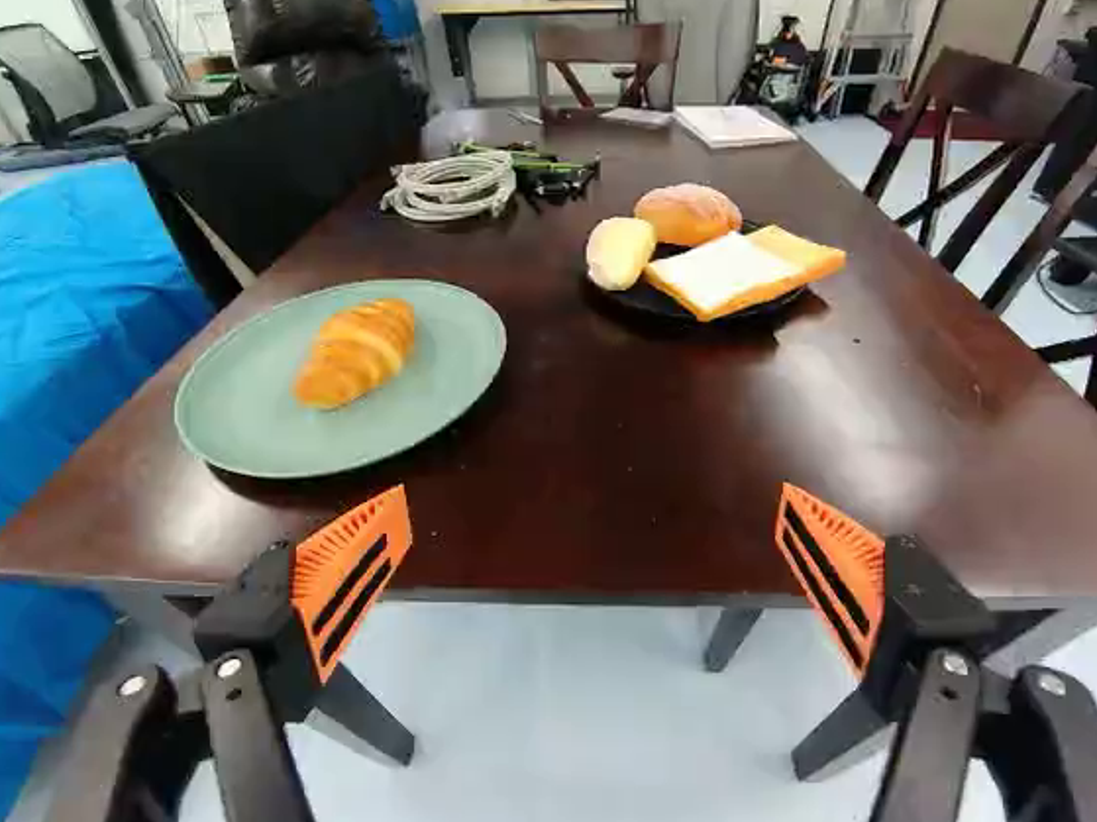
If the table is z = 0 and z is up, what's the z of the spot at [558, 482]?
0 inches.
